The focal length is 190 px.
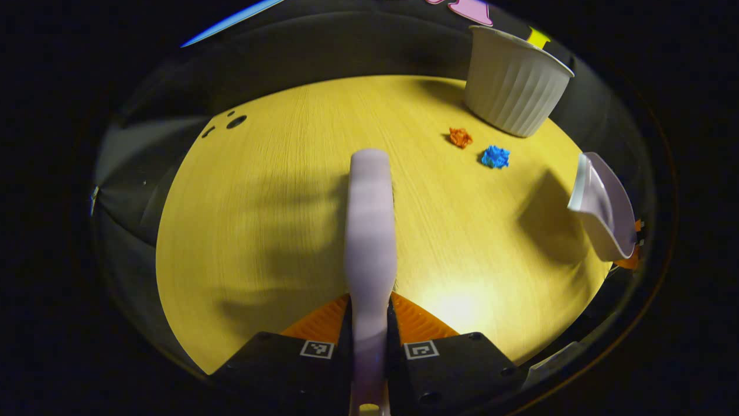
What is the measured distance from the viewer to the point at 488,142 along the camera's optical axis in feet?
0.838

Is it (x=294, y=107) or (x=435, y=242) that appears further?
(x=294, y=107)

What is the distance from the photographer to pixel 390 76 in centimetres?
41.3

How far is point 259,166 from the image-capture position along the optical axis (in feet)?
0.790

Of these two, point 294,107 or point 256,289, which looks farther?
point 294,107

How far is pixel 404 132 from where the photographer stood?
262 millimetres

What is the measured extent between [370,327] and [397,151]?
22.7 centimetres

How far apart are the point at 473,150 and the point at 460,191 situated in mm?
100

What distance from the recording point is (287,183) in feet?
0.724

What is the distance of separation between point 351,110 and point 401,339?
0.371 m

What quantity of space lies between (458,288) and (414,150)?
199 millimetres

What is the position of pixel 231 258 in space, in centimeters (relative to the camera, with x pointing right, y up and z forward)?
(-16.3, -6.6, 16.8)

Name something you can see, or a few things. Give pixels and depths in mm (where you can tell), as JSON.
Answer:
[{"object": "small broom", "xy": [369, 231]}, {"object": "table", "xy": [260, 231], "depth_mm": 186}]

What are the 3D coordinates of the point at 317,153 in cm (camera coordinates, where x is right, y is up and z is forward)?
(-7.3, 8.7, 24.6)

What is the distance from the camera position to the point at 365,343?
0.292ft

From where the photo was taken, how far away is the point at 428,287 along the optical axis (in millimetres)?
151

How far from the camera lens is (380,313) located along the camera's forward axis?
0.339 ft
